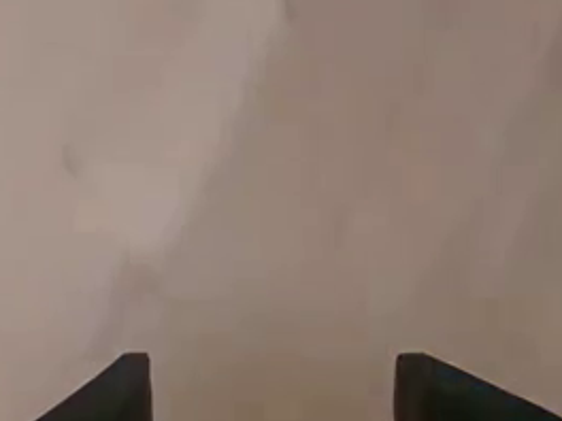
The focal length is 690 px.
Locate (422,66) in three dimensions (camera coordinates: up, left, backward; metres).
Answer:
(0.045, -0.044, -0.230)

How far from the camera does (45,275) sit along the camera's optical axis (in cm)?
20.5

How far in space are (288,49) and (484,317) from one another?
103 millimetres

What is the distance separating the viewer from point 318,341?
20.8 centimetres

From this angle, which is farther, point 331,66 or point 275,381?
point 331,66

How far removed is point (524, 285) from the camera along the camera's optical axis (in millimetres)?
217

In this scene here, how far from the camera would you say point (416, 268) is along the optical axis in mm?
215

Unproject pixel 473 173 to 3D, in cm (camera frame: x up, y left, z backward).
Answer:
(1.1, -5.9, -22.4)

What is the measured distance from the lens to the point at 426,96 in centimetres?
22.8

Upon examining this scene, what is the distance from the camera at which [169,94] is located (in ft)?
0.726

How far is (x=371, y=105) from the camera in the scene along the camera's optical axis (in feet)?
0.741

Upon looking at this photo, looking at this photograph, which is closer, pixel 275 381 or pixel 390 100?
pixel 275 381

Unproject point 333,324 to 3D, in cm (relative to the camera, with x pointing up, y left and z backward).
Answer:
(-3.5, -1.5, -21.0)

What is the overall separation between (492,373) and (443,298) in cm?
2.6

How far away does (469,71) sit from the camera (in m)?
0.231

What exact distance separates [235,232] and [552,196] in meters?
0.099

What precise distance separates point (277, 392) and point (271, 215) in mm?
54

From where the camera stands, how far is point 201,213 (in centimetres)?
21.4

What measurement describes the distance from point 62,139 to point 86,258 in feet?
0.128

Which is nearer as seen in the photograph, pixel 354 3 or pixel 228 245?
pixel 228 245

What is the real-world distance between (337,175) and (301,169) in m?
0.011
